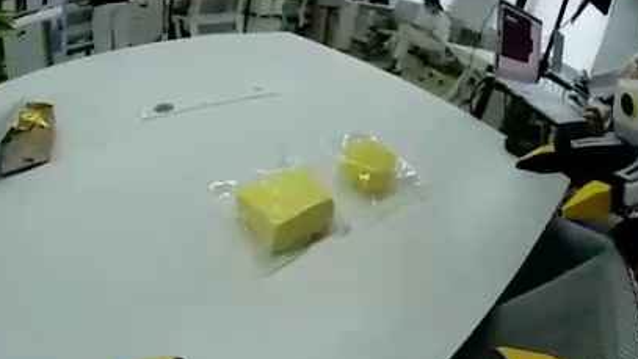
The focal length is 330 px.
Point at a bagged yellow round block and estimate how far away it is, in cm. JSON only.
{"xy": [369, 165], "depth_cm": 44.7}
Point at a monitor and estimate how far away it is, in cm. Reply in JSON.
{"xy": [518, 41], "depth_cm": 84.5}
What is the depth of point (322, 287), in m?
0.320
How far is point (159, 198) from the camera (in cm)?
36.7
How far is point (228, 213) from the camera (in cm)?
37.2
